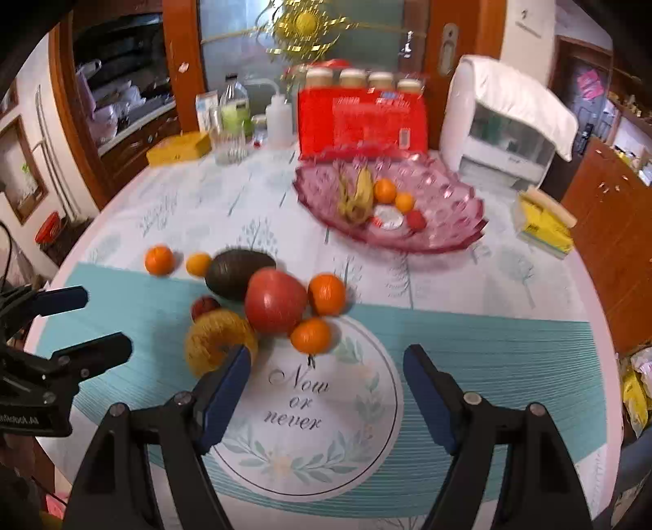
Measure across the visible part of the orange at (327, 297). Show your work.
True span ≈ 4.1 cm
Edges: (327, 273), (327, 314)
Apparent span = 314 − 273 = 41 px
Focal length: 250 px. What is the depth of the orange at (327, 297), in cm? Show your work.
Distance = focal length × true span / apparent span = 250 × 4.1 / 41 = 25.0 cm
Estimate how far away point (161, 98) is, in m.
1.076
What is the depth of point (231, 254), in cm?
25.2
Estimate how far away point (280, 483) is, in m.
0.163
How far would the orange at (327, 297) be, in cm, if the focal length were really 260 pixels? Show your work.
Distance = focal length × true span / apparent span = 260 × 4.1 / 41 = 26.0 cm
